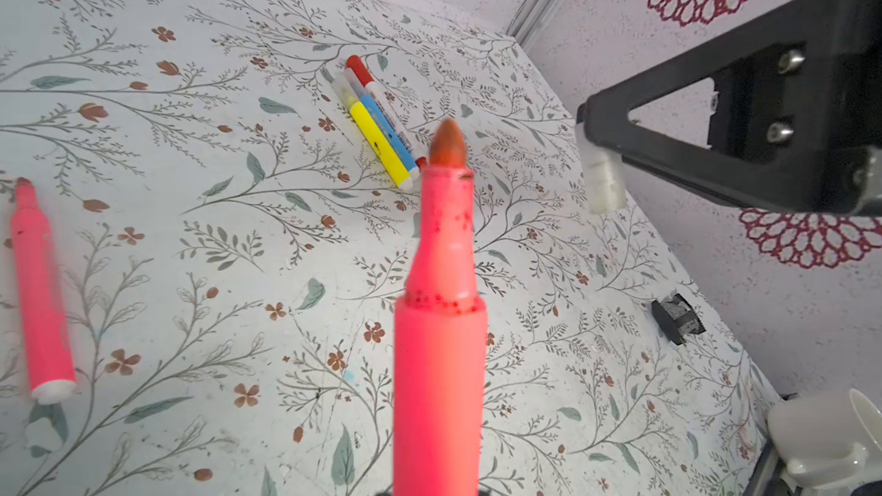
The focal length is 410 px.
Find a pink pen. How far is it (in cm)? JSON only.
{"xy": [39, 288], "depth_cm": 20.1}
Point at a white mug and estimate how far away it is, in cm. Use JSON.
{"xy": [833, 438], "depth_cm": 44.1}
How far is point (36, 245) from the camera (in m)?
0.209
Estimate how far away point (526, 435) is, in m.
0.320
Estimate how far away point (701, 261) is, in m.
0.652
